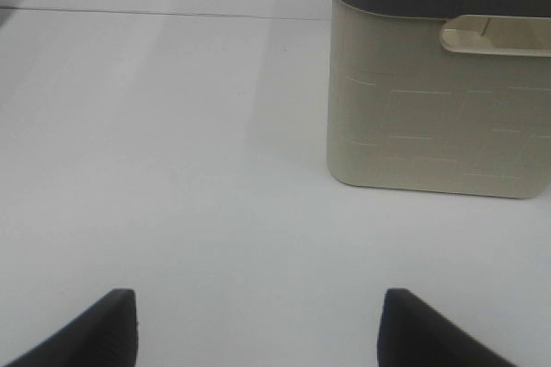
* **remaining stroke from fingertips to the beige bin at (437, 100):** 10.3 inches
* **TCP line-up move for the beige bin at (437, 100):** Right by 5.8 inches; up by 0.8 inches
